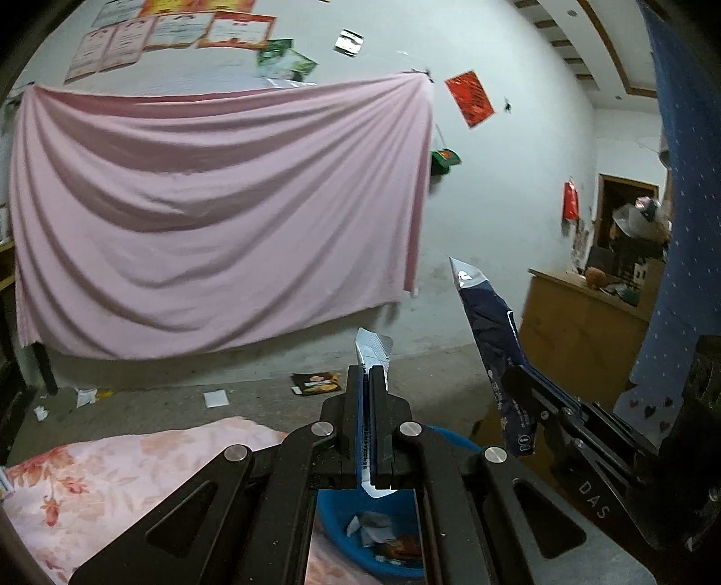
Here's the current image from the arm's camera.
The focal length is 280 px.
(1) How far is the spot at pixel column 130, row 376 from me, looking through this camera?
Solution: It's about 83.1 cm away.
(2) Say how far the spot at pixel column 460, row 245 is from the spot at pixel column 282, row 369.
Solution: It's about 112.6 cm.
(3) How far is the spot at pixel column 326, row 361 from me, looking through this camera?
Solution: Close to 129.0 cm.
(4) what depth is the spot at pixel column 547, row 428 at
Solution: Depth: 9.9 cm.
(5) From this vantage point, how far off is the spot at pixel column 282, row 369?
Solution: The spot at pixel column 282, row 369 sits about 119.2 cm away.
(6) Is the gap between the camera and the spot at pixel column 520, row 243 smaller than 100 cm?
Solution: No.
